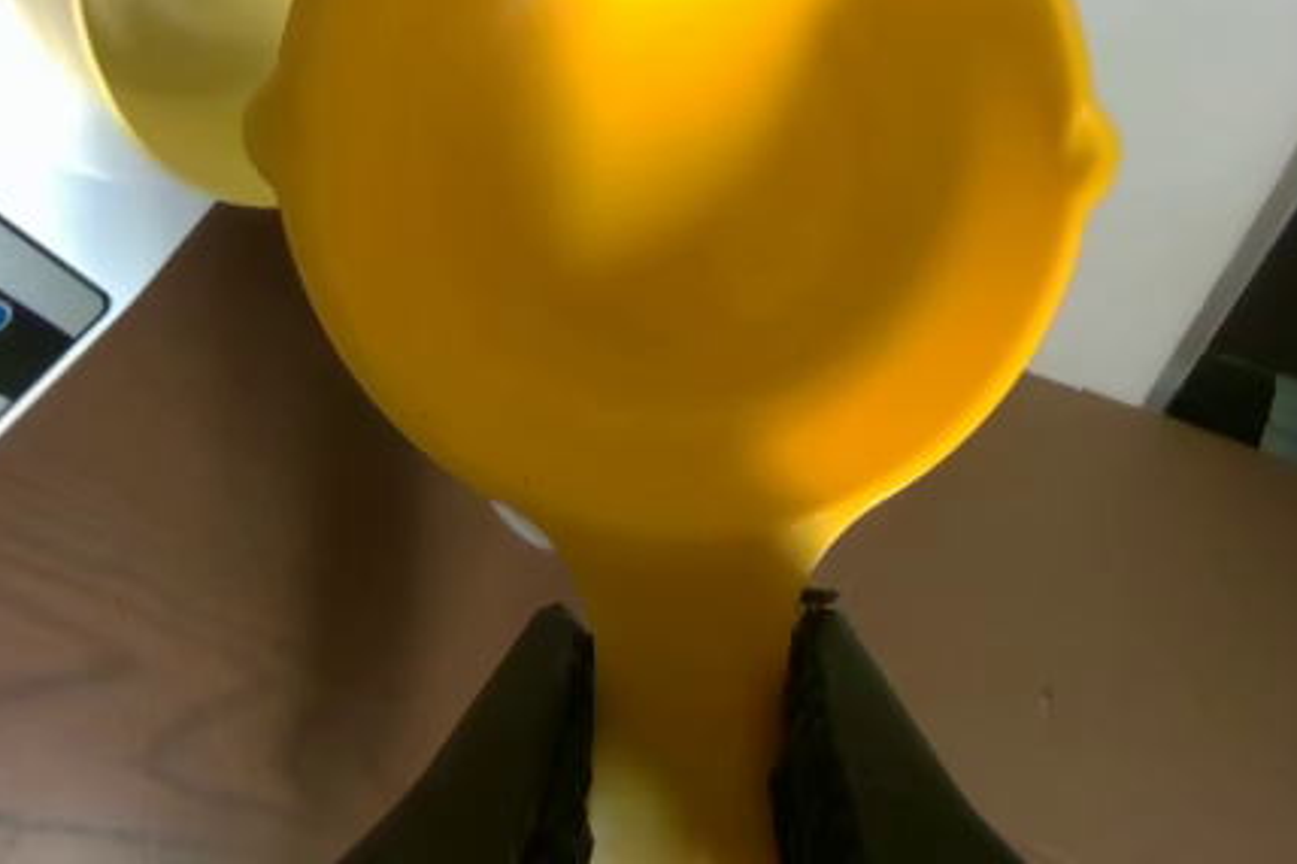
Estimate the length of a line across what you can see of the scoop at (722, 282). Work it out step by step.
Physical span: about 6.8 cm
Opposite edges: (283, 55), (983, 418)
Span in the image = sqrt((983 - 283)^2 + (418 - 55)^2) = 789 px
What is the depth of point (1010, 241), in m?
0.083
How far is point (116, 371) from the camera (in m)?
0.324
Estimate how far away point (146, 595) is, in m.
0.371
